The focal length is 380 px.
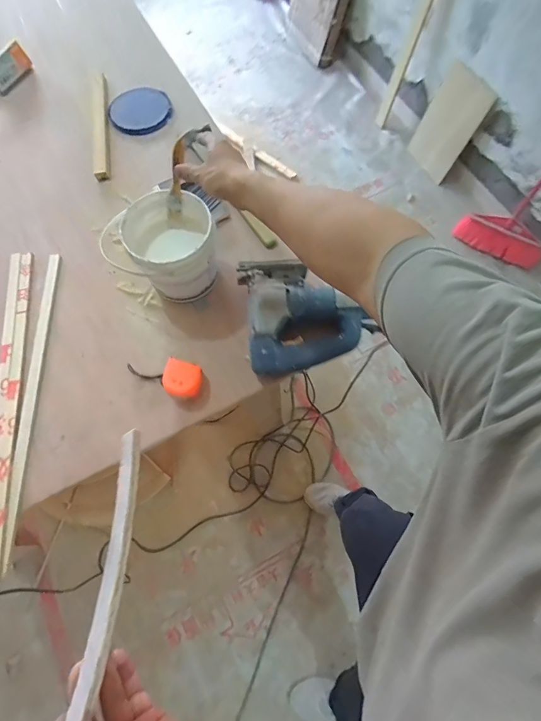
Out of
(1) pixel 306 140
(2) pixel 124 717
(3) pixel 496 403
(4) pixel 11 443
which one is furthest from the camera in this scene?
(1) pixel 306 140

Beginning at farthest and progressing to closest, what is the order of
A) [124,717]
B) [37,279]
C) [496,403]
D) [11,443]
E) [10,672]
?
1. [10,672]
2. [37,279]
3. [11,443]
4. [124,717]
5. [496,403]

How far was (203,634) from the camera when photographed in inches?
45.83

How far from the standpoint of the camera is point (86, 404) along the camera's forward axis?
0.68 m

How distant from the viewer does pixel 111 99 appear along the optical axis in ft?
3.15

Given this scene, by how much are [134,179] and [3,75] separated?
19.61 inches

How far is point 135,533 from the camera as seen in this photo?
1.25m

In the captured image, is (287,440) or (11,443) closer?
(11,443)

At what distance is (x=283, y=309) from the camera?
0.65m

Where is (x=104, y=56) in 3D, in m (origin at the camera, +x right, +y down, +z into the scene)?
(-0.430, -0.790, 0.980)

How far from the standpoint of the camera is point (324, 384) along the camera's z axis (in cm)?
140.9

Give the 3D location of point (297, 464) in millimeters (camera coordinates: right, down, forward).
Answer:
(95, 371, 1340)

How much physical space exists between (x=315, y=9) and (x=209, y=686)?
267.1 centimetres

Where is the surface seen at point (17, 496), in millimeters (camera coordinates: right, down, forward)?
(-407, 220, 608)

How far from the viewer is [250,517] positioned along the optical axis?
128.6 centimetres

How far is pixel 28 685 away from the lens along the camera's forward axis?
1115mm

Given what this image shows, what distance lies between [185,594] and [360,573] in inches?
28.48

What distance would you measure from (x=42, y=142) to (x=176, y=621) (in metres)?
1.39

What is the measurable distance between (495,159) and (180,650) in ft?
6.85

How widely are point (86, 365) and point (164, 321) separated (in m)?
0.16

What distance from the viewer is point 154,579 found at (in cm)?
120.7

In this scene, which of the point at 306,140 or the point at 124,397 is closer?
the point at 124,397

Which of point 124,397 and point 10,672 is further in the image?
point 10,672
